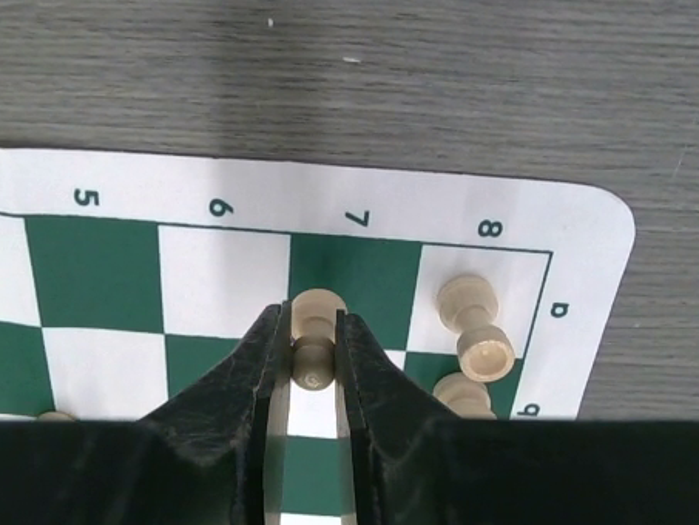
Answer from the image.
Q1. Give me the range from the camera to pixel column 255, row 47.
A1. Roughly 15 cm.

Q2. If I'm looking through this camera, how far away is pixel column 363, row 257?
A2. Depth: 17 cm.

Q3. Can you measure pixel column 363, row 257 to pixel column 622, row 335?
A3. Approximately 8 cm.

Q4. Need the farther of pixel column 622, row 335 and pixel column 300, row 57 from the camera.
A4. Pixel column 622, row 335 sits farther back.

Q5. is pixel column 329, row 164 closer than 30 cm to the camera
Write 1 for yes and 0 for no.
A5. 1

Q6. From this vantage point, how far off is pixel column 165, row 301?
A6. Its depth is about 18 cm.

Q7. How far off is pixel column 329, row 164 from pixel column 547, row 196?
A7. About 6 cm, straight-line.

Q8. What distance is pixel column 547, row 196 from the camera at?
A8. 17 cm or so.

